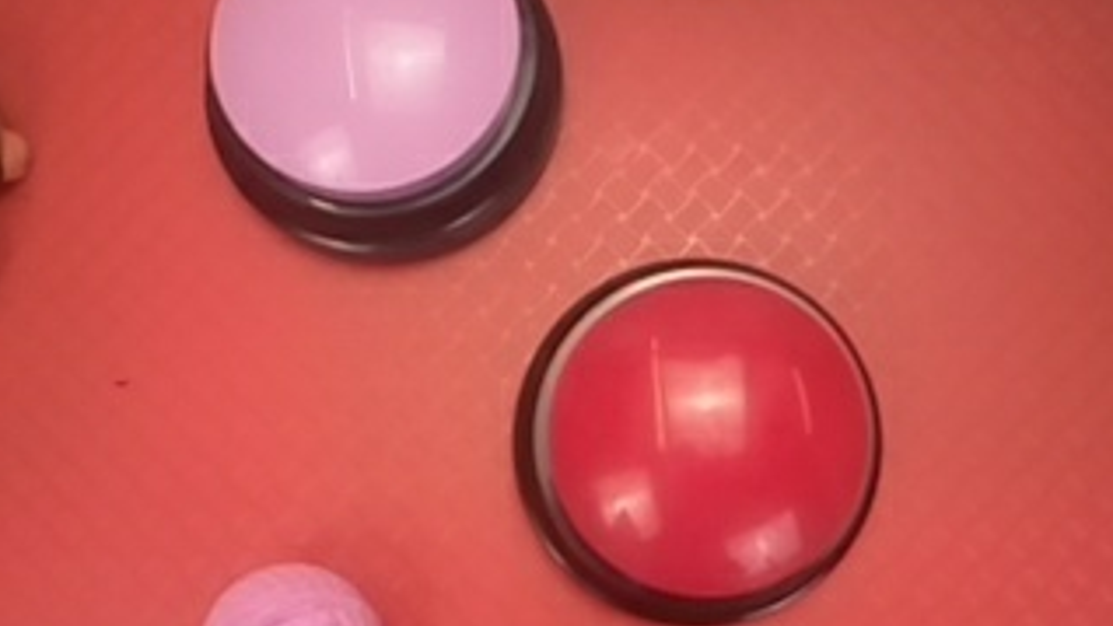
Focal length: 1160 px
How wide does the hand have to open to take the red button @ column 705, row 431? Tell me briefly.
Measured across, the red button @ column 705, row 431 comes to 7.9 centimeters.
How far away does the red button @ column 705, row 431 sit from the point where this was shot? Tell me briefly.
From the viewpoint of this photo, the red button @ column 705, row 431 is 24.7 centimeters away.
